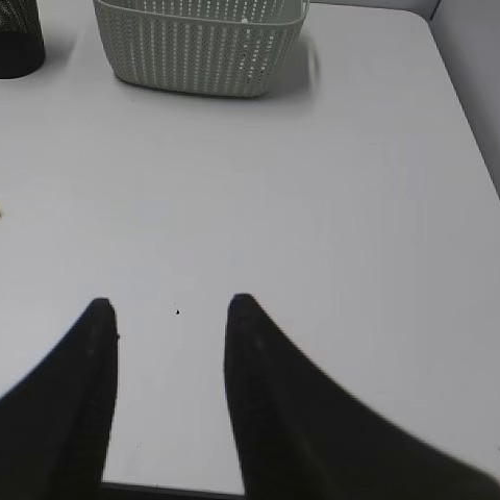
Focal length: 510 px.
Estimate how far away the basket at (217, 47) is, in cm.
48.2
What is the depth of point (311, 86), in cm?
53.6
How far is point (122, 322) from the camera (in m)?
0.360
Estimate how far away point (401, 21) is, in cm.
62.3
